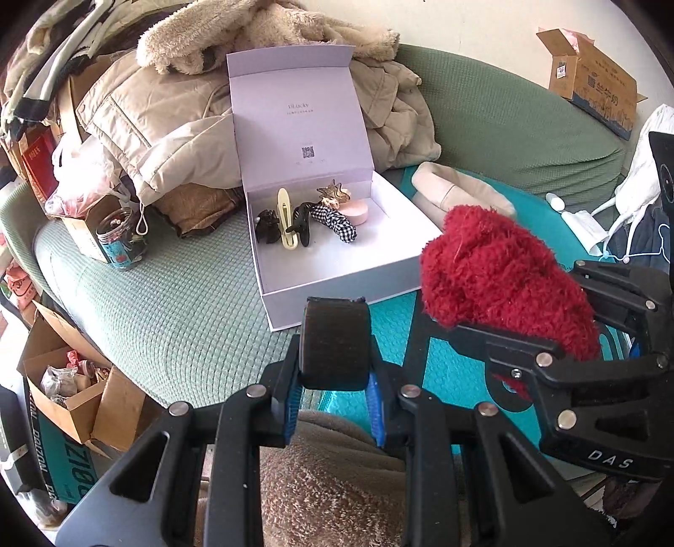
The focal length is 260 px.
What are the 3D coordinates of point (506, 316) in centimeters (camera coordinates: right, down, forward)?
(7.2, 1.9, 8.9)

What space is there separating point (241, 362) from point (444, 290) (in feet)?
0.73

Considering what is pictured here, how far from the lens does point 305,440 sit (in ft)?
0.47

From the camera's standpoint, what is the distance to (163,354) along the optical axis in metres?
0.25

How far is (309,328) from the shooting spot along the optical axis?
95 millimetres

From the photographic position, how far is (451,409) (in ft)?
0.23

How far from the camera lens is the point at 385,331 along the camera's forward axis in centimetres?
27.4

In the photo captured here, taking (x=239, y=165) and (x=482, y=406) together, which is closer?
(x=482, y=406)

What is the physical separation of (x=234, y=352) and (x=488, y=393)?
10.89 inches

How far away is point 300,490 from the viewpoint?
0.337ft

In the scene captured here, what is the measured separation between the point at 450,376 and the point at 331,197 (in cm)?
30.7

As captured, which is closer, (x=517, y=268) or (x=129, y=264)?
(x=517, y=268)

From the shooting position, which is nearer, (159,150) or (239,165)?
(159,150)

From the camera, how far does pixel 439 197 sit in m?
0.35

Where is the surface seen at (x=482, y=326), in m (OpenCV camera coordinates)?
(0.065, 0.024, 0.098)

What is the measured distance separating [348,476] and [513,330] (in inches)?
4.79

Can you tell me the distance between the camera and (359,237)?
1.260 ft
